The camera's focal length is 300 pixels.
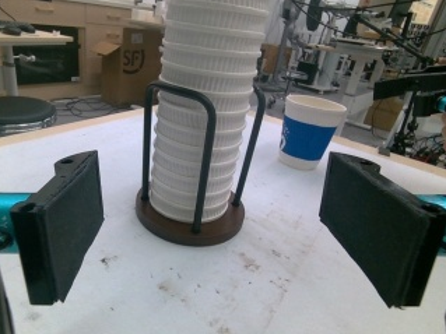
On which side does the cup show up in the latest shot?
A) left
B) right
B) right
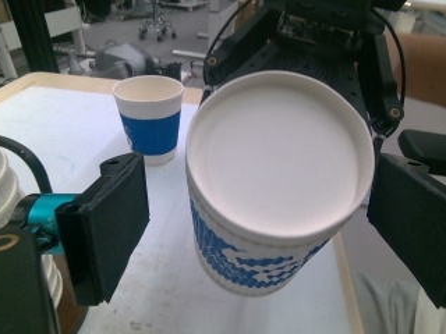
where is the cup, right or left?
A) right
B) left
B) left
